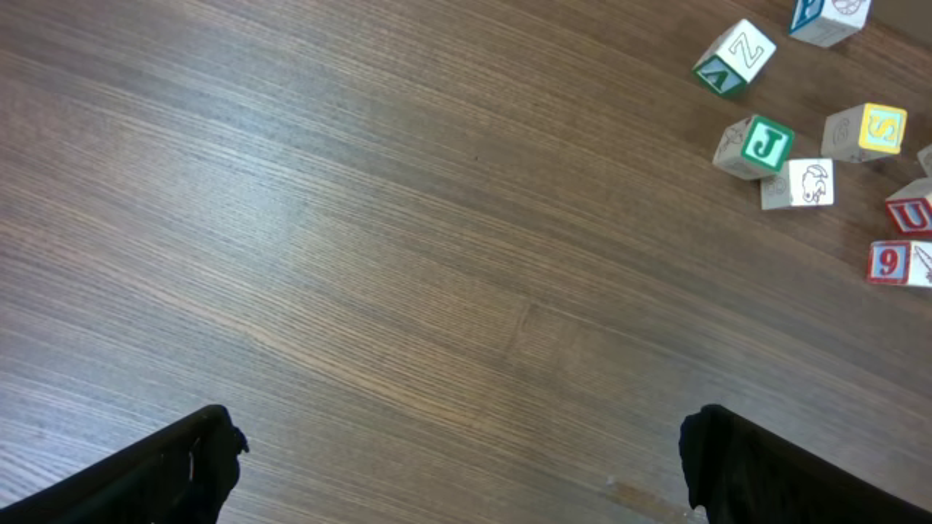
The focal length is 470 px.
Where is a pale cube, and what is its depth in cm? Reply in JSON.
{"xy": [730, 64], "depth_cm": 30.4}
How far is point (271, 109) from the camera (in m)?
0.311
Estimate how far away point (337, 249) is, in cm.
31.5
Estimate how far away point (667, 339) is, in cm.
33.3
